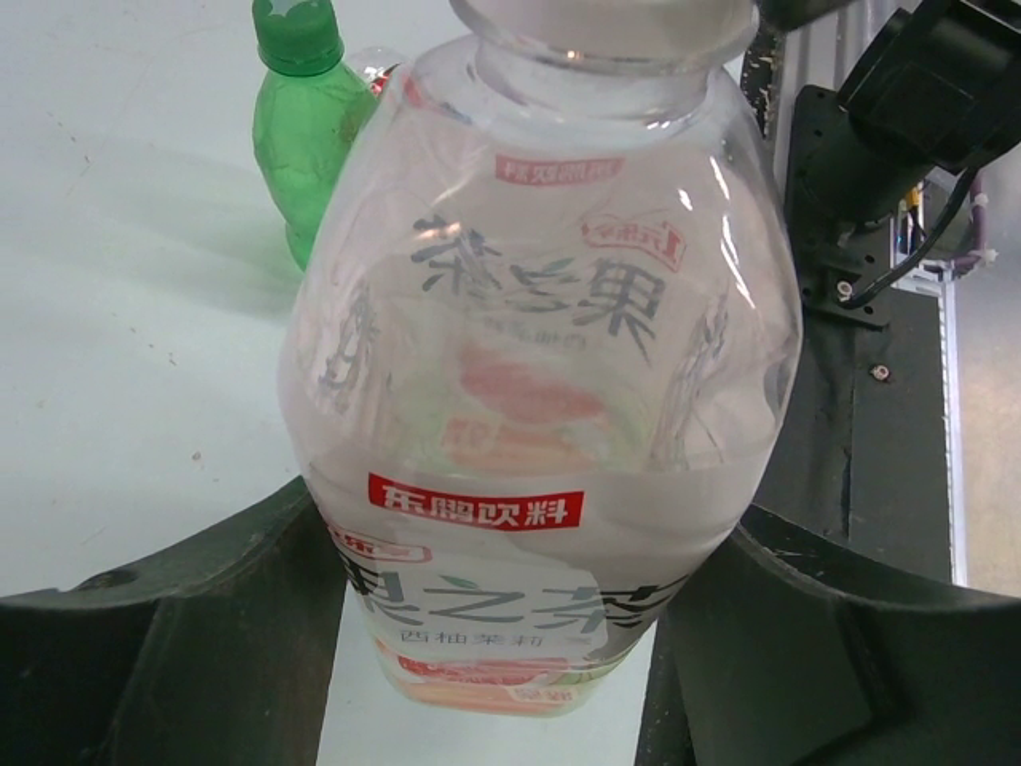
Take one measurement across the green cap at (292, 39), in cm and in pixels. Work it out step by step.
Physical size ≈ 3.0 cm
Edges: (257, 39), (340, 39)
Apparent size = 340 − 257 = 83 px
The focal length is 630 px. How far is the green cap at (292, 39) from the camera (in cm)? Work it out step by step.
Depth = focal length × physical size ÷ apparent size = 630 × 3.0 ÷ 83 = 22.8 cm
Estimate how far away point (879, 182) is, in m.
0.37
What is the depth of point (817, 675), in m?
0.07
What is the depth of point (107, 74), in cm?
41.1
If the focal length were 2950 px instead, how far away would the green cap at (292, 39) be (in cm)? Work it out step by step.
Depth = focal length × physical size ÷ apparent size = 2950 × 3.0 ÷ 83 = 106.6 cm
